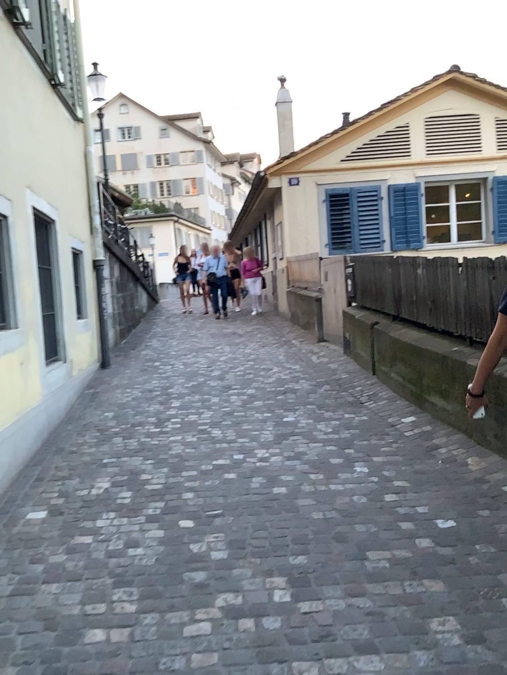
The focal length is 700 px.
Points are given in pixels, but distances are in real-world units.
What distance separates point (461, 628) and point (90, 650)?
133cm

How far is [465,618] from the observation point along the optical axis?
8.56 feet

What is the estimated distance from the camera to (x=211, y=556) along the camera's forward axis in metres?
3.16

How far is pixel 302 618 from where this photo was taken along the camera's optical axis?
104 inches

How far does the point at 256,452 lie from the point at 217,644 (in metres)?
2.36

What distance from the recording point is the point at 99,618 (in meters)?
2.67

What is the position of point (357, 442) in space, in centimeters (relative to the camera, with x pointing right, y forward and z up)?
(74, 497, -75)

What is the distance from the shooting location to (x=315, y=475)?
427cm

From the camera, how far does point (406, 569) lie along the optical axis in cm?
300

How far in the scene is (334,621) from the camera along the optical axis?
2610 mm

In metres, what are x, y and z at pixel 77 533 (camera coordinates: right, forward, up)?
(-0.87, 3.47, -0.97)

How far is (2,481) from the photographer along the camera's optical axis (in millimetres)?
3974

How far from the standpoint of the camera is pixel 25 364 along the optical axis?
482 centimetres

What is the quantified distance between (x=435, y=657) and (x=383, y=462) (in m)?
2.14

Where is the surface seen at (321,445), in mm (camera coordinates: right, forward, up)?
(480, 4920, -762)
